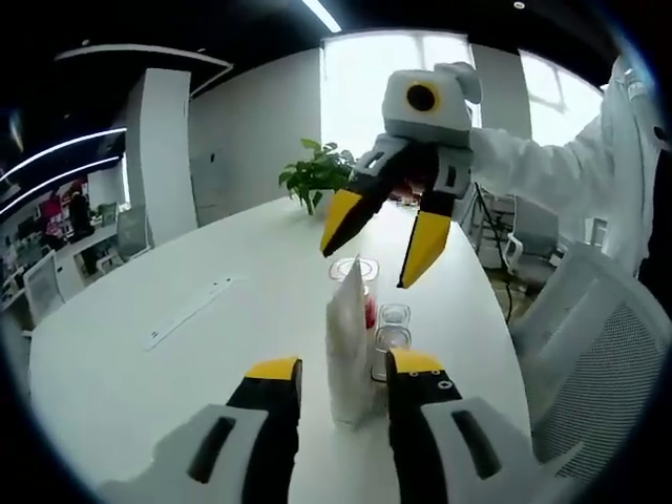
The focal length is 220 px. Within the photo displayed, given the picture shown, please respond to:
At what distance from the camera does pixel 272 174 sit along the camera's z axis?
2507mm

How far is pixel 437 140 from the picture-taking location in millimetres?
155

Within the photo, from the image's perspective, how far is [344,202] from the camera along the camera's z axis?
15.3 cm

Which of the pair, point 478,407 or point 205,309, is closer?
point 478,407

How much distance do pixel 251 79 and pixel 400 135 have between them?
3.16 meters

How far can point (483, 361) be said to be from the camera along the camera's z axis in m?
0.24

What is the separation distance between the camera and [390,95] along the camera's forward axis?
0.478 ft

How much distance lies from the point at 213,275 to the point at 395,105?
21.09 inches

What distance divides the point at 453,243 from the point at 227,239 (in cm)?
79.1

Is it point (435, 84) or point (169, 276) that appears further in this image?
point (169, 276)

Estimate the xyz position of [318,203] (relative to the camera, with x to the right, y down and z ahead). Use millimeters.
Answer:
(-95, -209, 932)

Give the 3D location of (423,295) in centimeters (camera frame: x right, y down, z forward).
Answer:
(16.1, 8.5, 40.4)

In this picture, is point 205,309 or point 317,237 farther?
point 317,237

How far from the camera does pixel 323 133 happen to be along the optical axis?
2.25m

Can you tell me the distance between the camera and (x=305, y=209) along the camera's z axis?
3.693ft

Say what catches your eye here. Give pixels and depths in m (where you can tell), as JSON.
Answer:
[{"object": "potted plant", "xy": [315, 179], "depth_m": 0.889}, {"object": "clear glass jar", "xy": [393, 338]}, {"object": "white table", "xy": [156, 378]}, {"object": "white tube", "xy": [347, 352], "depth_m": 0.116}]

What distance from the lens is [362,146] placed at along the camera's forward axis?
219.5 cm

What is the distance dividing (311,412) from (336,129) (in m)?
2.52
